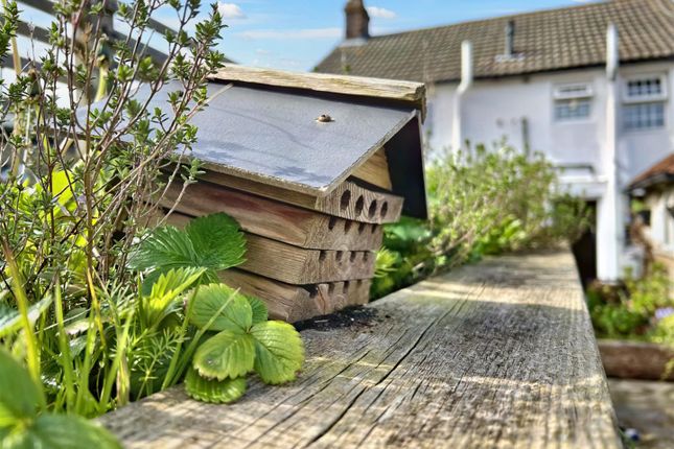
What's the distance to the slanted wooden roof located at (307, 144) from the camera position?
Close to 26.2 inches.
